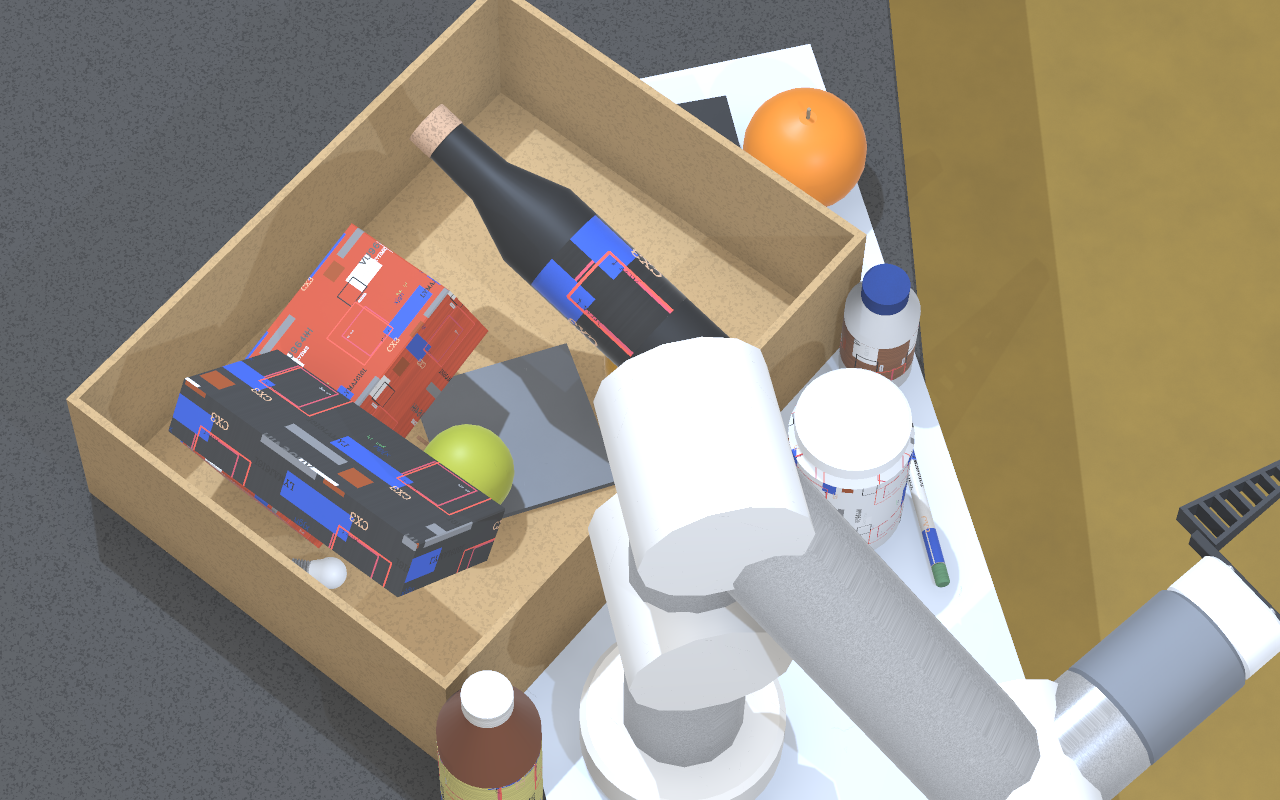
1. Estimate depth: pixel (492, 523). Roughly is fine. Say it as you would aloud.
two hundred thirteen centimetres
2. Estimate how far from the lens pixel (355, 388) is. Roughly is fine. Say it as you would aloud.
two hundred twenty-one centimetres
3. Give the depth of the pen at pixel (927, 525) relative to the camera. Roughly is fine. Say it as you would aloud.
two hundred twenty-eight centimetres
